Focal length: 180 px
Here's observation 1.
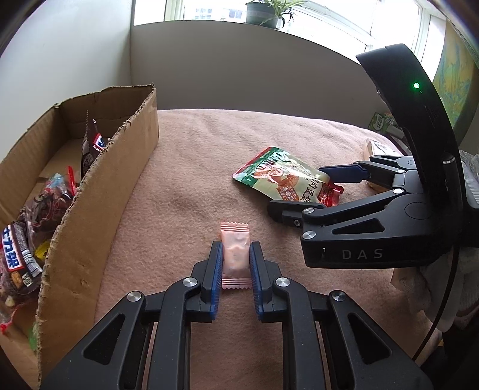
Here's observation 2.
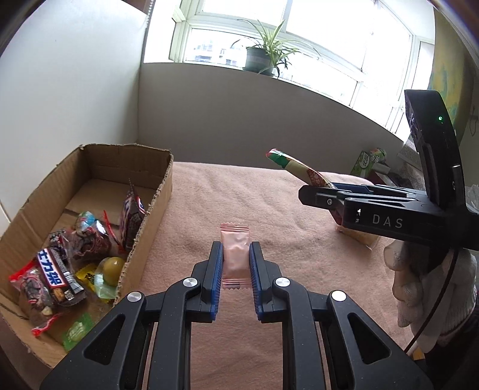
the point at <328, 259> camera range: 22 cm
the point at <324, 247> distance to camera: 24 cm
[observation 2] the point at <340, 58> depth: 106 cm
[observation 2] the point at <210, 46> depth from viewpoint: 101 cm
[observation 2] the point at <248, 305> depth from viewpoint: 16 cm
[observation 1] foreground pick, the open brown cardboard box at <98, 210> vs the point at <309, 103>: The open brown cardboard box at <98, 210>
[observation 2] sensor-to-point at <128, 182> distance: 24 cm
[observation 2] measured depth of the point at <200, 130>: 69 cm
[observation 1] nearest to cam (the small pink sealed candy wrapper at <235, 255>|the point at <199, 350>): The point at <199, 350>
